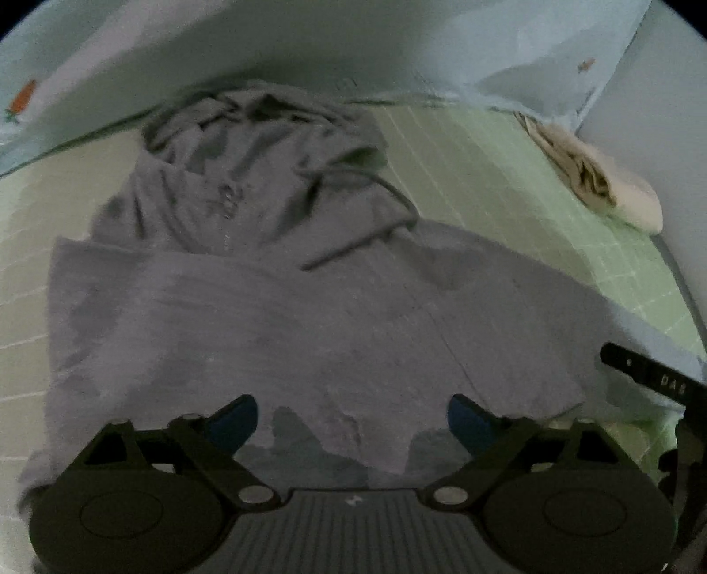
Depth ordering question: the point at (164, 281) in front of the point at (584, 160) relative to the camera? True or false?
true
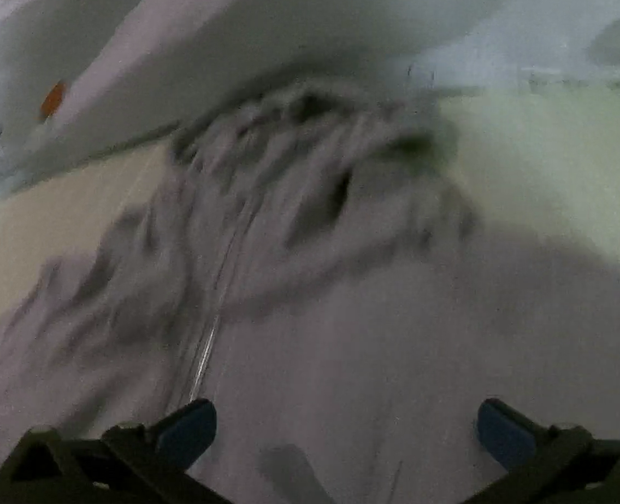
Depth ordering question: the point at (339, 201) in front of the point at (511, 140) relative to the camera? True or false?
true
